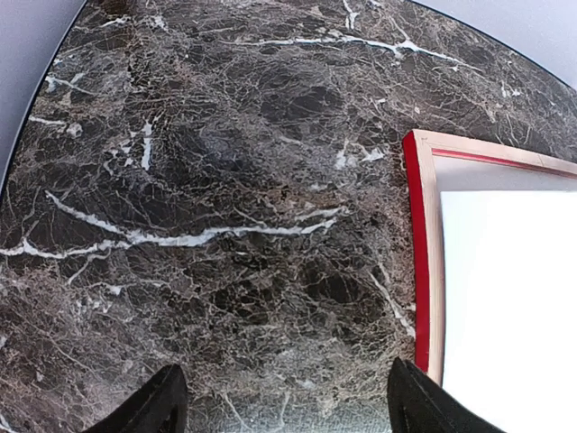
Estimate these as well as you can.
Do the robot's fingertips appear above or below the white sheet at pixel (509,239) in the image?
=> In the image, the robot's fingertips are below the white sheet at pixel (509,239).
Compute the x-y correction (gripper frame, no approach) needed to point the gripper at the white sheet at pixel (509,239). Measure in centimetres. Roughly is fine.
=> You'd move 20 centimetres to the right and 2 centimetres down.
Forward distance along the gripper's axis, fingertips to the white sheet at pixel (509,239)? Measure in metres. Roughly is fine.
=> 0.14 metres in the pointing direction.
